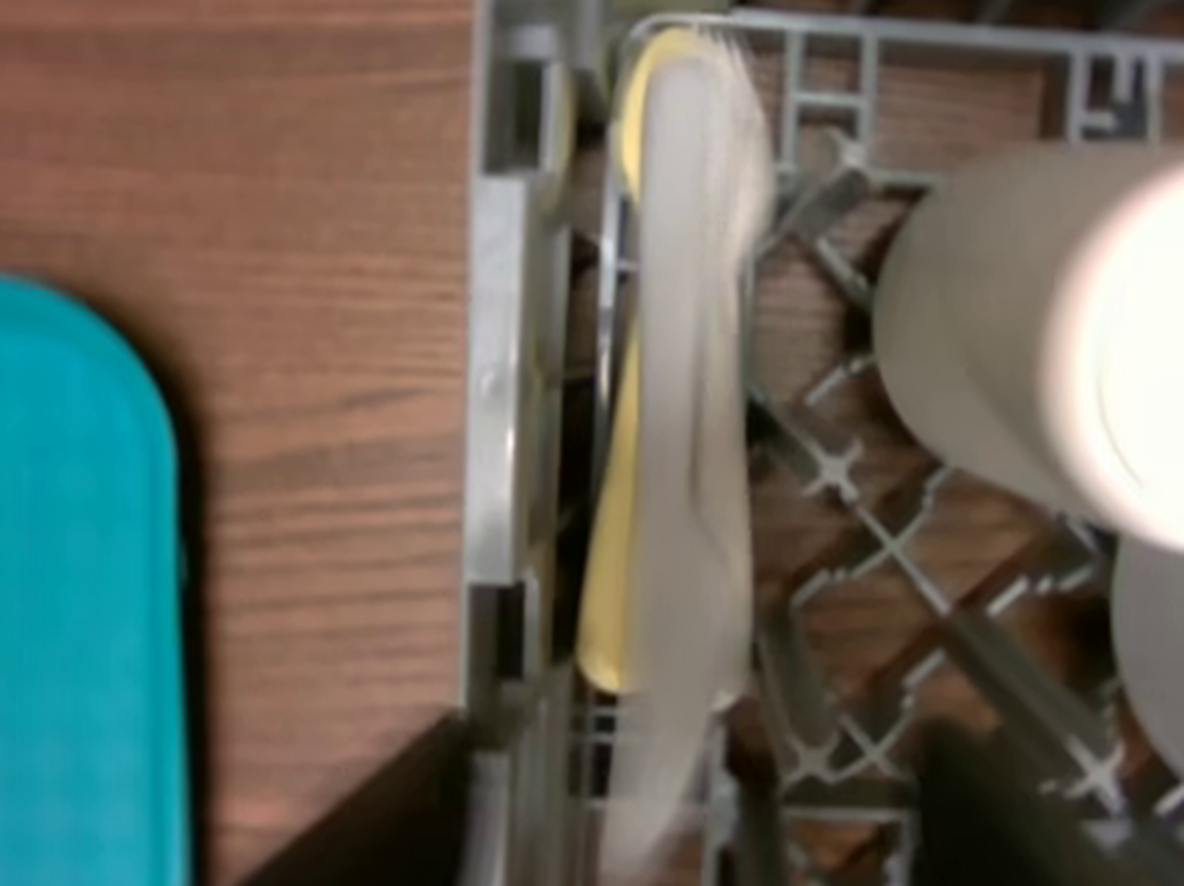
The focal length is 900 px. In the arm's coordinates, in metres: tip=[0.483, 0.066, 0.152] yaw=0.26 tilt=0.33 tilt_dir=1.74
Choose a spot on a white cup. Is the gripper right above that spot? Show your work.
White cup: at (1163, 310)
Going straight down, the gripper lands at: (682, 550)
Error right in the picture ≈ 0.065 m
Error up in the picture ≈ 0.049 m
Picture right, in the arm's axes = (cos(yaw), sin(yaw)) = (cos(0.26), sin(0.26)) = (0.966, 0.257)
Picture up, in the arm's axes = (-sin(yaw), cos(yaw)) = (-0.257, 0.966)
Move = error right * picture right + error up * picture up = 0.065 * (0.966, 0.257) + 0.049 * (-0.257, 0.966) = (0.050, 0.064) m
New position = tip + move = (0.483, 0.066) + (0.050, 0.064) = (0.533, 0.130) m
Length of the move = sqrt(0.050^2 + 0.064^2) = 0.081 m
Lined up (within 0.02 m)? 0.081 >= 0.02, so no
